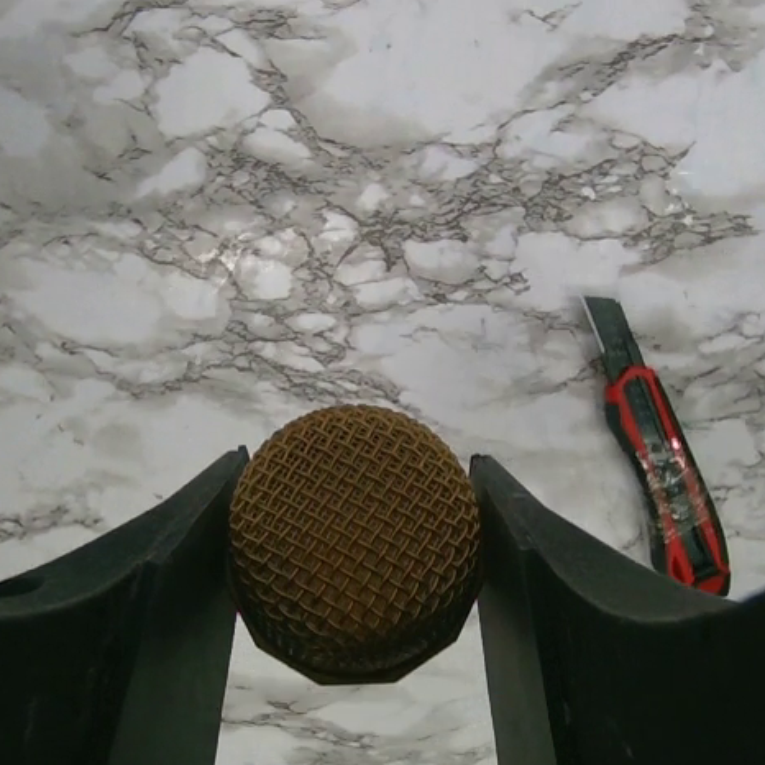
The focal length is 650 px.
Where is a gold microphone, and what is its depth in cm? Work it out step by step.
Location: (355, 517)
Endpoints: (355, 406), (355, 682)
Apparent span = 682 - 406 = 276 px
Actual span ≈ 4.9 cm
Distance from the camera = focal length × actual span / apparent span = 650 × 4.9 / 276 = 11.5 cm
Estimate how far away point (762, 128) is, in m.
0.33
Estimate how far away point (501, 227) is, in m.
0.34
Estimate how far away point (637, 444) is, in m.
0.34
